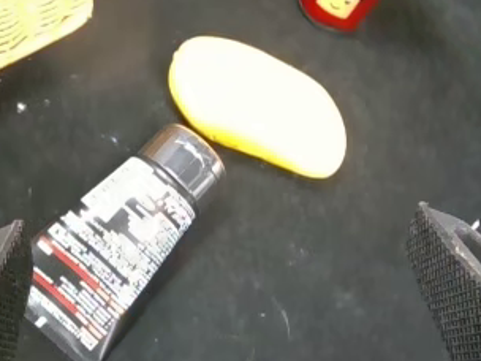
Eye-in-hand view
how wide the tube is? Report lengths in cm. 5.3 centimeters
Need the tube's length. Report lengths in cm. 13.0 centimeters
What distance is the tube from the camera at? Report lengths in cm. 26.2 centimeters
